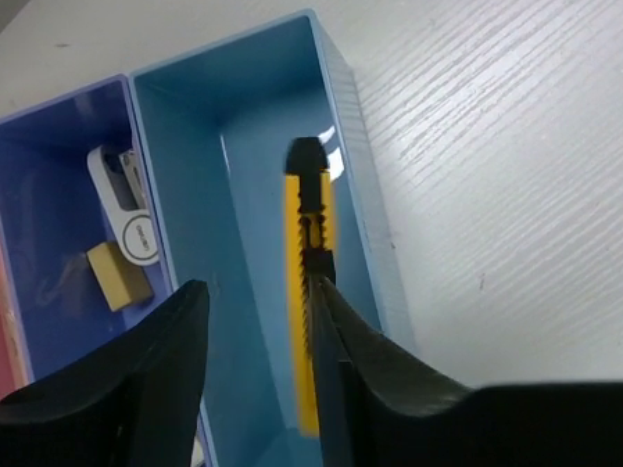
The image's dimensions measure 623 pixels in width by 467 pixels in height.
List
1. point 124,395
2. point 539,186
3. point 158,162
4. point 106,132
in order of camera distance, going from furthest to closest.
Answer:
point 106,132 → point 539,186 → point 158,162 → point 124,395

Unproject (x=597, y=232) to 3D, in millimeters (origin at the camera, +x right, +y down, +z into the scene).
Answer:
(116, -1, 228)

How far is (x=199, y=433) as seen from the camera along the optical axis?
19.8cm

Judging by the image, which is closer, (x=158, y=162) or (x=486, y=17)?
(x=158, y=162)

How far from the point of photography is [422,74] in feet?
0.80

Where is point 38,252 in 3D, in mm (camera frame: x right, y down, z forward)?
(-120, 9, 232)

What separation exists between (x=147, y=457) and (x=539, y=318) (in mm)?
195

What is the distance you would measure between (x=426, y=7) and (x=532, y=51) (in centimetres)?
4.9

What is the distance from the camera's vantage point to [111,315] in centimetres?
27.2

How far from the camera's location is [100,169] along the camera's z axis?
25.0cm

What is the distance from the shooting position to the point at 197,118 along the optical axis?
244 millimetres

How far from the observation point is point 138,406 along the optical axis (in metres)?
0.07

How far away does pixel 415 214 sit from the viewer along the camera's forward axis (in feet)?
0.81

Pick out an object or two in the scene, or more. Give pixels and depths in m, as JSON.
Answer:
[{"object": "small tan block", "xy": [113, 273], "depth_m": 0.257}]

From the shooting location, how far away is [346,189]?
248 mm

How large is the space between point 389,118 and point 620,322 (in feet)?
0.41

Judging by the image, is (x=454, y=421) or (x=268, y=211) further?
(x=268, y=211)

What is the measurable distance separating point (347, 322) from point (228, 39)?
121 mm
